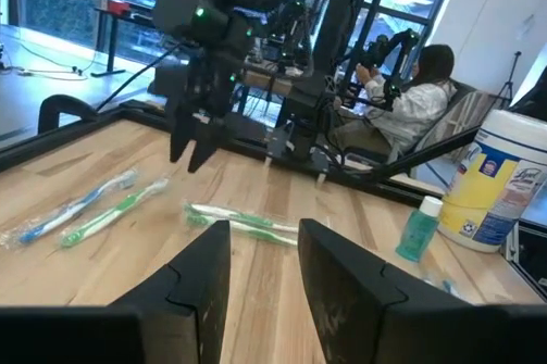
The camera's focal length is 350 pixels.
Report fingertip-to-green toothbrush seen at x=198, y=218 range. About 338 mm
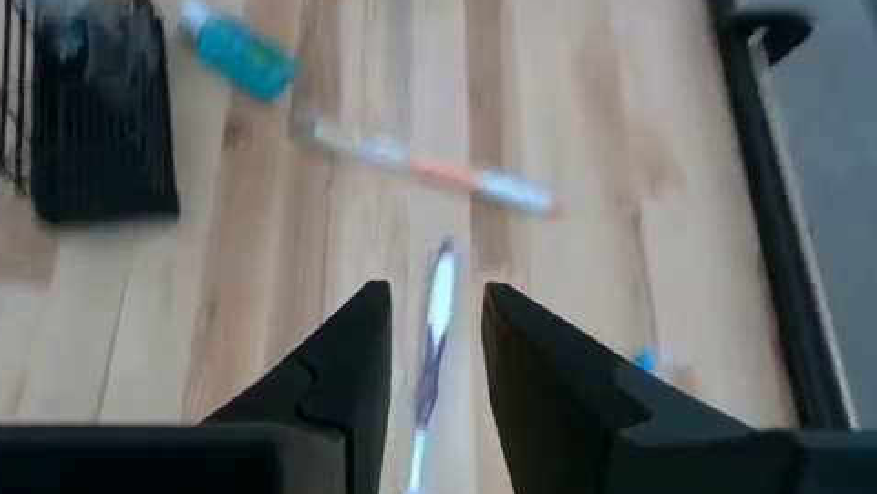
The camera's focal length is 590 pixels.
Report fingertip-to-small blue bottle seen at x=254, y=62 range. About 338 mm
